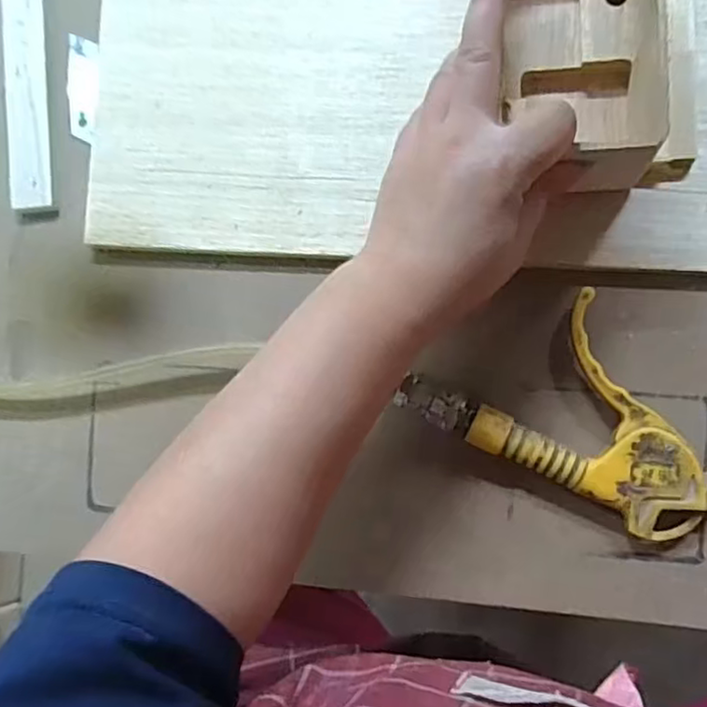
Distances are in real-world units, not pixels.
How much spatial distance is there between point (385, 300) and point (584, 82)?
161 mm

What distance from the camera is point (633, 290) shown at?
32.5cm

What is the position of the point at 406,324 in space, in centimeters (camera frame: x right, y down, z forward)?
(2.3, -1.1, 26.4)

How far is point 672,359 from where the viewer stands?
31.8cm

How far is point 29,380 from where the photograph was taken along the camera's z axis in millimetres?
387

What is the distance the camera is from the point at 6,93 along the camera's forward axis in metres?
0.40

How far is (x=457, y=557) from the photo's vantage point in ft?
1.08

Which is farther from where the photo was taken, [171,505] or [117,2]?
[117,2]

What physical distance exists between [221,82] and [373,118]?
88 mm

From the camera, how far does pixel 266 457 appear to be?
247 millimetres

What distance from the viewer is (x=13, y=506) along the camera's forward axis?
381 millimetres

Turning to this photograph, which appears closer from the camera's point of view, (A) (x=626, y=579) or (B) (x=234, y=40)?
(A) (x=626, y=579)

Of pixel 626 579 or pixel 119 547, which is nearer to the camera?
pixel 119 547

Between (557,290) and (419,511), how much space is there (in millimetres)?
136

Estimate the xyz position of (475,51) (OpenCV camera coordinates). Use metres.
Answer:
(0.052, -0.123, 0.276)

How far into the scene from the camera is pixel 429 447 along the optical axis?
1.086 feet

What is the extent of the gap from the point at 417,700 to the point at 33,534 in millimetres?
261

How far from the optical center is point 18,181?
390 mm

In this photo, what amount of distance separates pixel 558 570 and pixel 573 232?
17.1 centimetres

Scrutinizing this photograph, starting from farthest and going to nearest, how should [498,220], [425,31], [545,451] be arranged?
1. [425,31]
2. [545,451]
3. [498,220]

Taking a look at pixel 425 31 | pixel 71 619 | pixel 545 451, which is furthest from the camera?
pixel 425 31

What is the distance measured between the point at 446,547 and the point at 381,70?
0.839ft

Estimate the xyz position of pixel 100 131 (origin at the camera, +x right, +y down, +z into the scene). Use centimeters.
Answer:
(-13.9, -12.1, 38.6)
